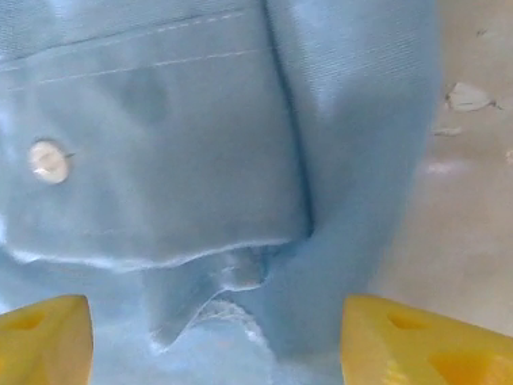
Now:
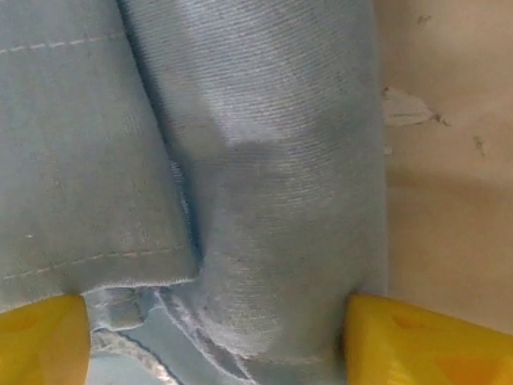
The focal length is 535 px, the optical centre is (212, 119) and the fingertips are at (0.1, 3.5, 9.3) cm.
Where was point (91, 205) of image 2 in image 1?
[241, 175]
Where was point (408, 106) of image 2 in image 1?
[471, 96]
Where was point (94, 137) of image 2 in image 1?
[244, 122]
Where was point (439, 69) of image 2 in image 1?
[493, 68]
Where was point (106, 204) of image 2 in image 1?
[247, 174]
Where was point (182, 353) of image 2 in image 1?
[278, 318]
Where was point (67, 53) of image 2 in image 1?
[231, 61]
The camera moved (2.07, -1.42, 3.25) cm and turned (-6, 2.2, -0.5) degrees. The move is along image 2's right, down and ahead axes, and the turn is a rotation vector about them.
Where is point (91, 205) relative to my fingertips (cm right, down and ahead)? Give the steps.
Same point in image 1: (241, 175)
Lens distortion: small
Without the rotation = (241, 175) rotated by (6, -2.2, 0.5) degrees = (220, 119)
Shift in x = 220 − 91 = 129 px
Pixels from centre = 220 − 212 = 8 px
Depth = (focal length × move right − pixels from centre × move ahead) / shift = (535 × 2.07 − 8 × 3.25) / 129 = (1107.45 − 26) / 129 = 1081.45 / 129 = 8.4 cm
Right of the camera = (x − centre x) × depth / focal length = (91 − 212) × 8.4 / 535 = -1.9 cm
Down from the camera = (y − centre y) × depth / focal length = (205 − 119) × 8.4 / 535 = 1.4 cm
From the fingertips = (right, down, depth) − fingertips = (-1.9, 1.4, 8.4) − (0.1, 3.5, 9.3) = (-2.0, -2.1, -0.9) cm
Is that point where the fingertips would close? no
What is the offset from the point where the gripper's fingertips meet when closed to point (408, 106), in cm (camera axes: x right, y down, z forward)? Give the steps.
Same point in image 1: (471, 96)
Lens distortion: small
Without the rotation = (471, 96) rotated by (6, -2.2, 0.5) degrees = (449, 42)
Shift in y = 42 − 106 = -64 px
Pixels from centre = 42 − 119 = -77 px
Depth = (focal length × move down − pixels from centre × move ahead) / shift = (535 × (-1.42) − (-77) × 3.25) / (-64) = (-759.7 − (-250.25)) / (-64) = -509.45 / (-64) = 8.0 cm
Right of the camera = (x − centre x) × depth / focal length = (408 − 212) × 8.0 / 535 = 2.9 cm
Down from the camera = (y − centre y) × depth / focal length = (106 − 119) × 8.0 / 535 = -0.2 cm
From the fingertips = (right, down, depth) − fingertips = (2.9, -0.2, 8.0) − (0.1, 3.5, 9.3) = (2.8, -3.7, -1.3) cm
Is that point where the fingertips would close? no
